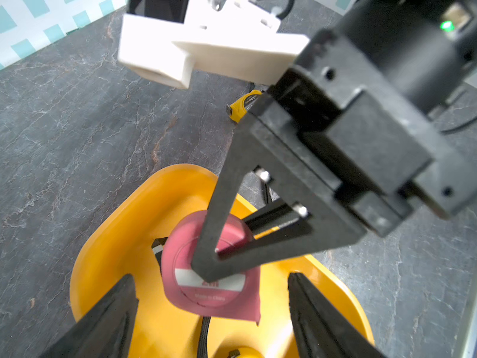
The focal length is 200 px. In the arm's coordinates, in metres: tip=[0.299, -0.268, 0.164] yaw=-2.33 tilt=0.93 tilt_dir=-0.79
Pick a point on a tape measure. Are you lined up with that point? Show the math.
Tape measure: at (237, 109)
Where the gripper would land, going straight down: (208, 285)
Error right in the image: about 0.046 m
Error up in the image: about 0.212 m
Image right, in the arm's axes = (cos(yaw), sin(yaw)) = (cos(-2.33), sin(-2.33)) = (-0.688, -0.725)
Image up, in the arm's axes = (-sin(yaw), cos(yaw)) = (0.725, -0.688)
Move = error right * image right + error up * image up = 0.046 * (-0.688, -0.725) + 0.212 * (0.725, -0.688) = (0.122, -0.179) m
New position = tip + move = (0.299, -0.268) + (0.122, -0.179) = (0.421, -0.447) m
Length of the move = sqrt(0.122^2 + (-0.179)^2) = 0.217 m
Lined up (within 0.02 m)? 0.217 >= 0.02, so no
